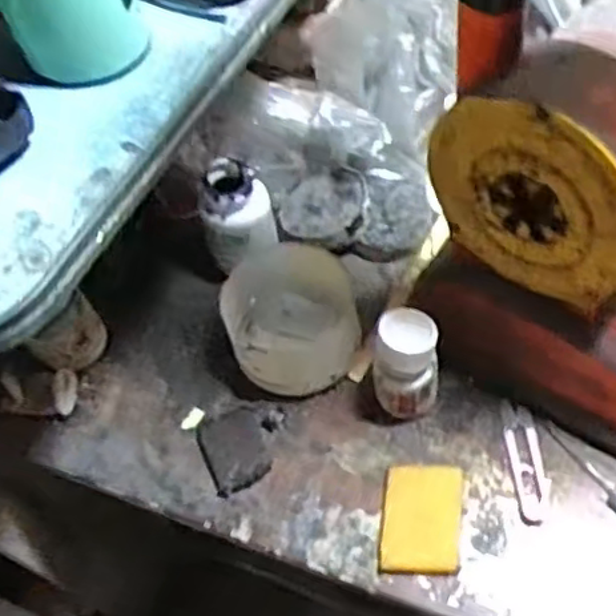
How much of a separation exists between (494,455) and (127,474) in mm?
246

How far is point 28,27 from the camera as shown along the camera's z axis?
17.50 inches

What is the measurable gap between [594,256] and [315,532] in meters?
0.251

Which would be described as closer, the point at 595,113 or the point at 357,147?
the point at 595,113

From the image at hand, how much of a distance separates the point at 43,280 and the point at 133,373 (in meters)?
0.203

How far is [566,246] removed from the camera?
41.1cm

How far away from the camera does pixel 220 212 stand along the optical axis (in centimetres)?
56.5

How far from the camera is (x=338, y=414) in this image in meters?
0.546

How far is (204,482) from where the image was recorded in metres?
0.527

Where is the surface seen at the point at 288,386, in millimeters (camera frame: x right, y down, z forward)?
(-11, 55, 533)

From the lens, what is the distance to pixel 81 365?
0.583 metres

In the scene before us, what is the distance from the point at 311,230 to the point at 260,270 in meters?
0.064

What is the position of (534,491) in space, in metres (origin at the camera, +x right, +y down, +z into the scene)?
(0.152, 0.124, 0.487)

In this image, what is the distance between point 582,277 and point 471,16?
149 millimetres

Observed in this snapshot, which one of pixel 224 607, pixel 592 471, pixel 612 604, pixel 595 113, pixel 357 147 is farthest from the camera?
pixel 224 607

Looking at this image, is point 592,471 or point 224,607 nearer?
point 592,471

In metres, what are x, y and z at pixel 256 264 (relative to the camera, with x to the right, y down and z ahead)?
(-0.033, -0.029, 0.567)

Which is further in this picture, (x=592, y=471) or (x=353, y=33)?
(x=353, y=33)

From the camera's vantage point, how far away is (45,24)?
0.437 meters

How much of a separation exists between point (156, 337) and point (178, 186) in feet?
0.406

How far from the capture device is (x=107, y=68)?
45.8 centimetres

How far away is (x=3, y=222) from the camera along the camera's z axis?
16.59 inches

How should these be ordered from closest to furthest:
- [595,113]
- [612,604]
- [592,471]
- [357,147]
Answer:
1. [595,113]
2. [612,604]
3. [592,471]
4. [357,147]
